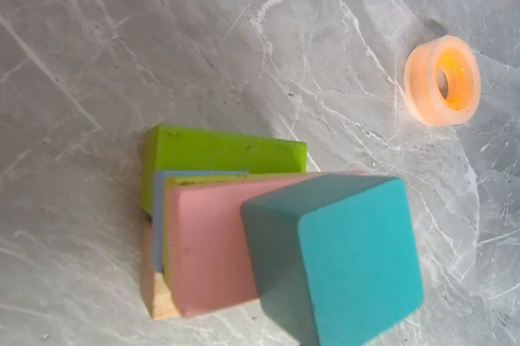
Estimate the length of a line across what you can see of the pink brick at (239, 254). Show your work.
Real size ≈ 3.0 cm
Edges: (236, 181), (242, 303)
Apparent size = √((242 - 236)² + (303 - 181)²) = 122 px
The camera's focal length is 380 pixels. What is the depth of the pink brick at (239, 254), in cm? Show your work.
Distance from the camera = focal length × real size / apparent size = 380 × 3.0 / 122 = 9.3 cm
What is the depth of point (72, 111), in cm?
14.4
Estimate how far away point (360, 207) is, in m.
0.081
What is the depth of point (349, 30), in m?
0.216
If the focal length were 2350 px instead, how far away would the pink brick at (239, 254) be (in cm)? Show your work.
Distance from the camera = focal length × real size / apparent size = 2350 × 3.0 / 122 = 57.8 cm
